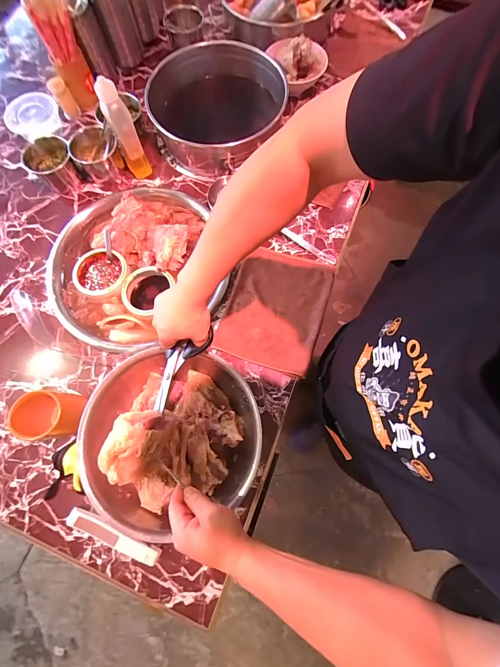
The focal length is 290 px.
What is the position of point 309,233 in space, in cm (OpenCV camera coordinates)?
(15.3, -25.3, 74.0)

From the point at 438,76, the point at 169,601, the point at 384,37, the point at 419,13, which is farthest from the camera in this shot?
the point at 419,13

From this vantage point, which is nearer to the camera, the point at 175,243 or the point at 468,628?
the point at 468,628

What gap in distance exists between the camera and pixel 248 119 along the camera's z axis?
0.924 m

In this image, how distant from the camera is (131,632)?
120.0cm

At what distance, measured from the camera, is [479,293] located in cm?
21.0

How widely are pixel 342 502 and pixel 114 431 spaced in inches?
48.80

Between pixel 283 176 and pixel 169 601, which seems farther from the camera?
pixel 169 601

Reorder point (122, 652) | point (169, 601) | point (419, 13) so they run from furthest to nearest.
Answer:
point (122, 652), point (419, 13), point (169, 601)

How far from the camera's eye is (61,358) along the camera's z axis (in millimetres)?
654

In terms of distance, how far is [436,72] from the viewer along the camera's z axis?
199mm

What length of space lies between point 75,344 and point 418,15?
159.8 cm

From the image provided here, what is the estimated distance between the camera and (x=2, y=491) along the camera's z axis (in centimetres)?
58.3

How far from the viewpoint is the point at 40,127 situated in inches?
30.68

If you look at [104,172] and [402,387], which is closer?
[402,387]

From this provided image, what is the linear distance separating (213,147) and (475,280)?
66.7 centimetres

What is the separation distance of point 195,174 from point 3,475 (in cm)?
82.2

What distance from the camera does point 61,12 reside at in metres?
0.645

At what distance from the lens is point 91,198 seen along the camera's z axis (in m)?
0.763

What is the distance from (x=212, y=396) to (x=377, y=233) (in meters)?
1.606

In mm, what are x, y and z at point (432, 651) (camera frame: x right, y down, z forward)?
(167, 290, 266)

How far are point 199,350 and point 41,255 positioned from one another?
1.772 ft

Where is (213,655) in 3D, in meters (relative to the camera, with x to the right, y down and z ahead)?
(-0.148, 1.296, 1.171)
